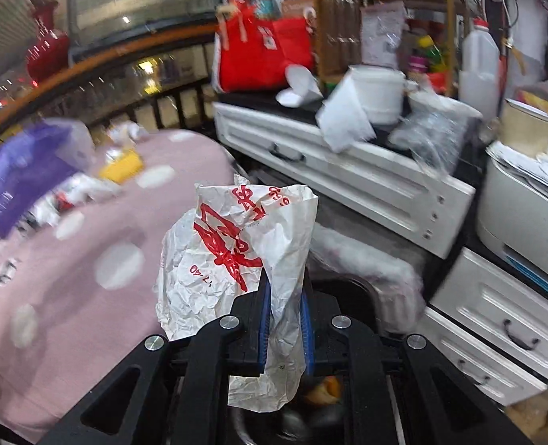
The distance between the lens and point (204, 40) is 65.7 cm.
The depth gap between point (96, 239) and the farther dark bin at pixel (304, 423) is 11.0 cm.
Along the camera's viewing axis, point (232, 48) is 59.4 cm out.
Looking through the camera, point (228, 369) is about 6.6 cm away.
Looking through the camera, point (108, 181) is about 35.0 cm away.
Looking through the camera, point (236, 38) is about 56.3 cm away.
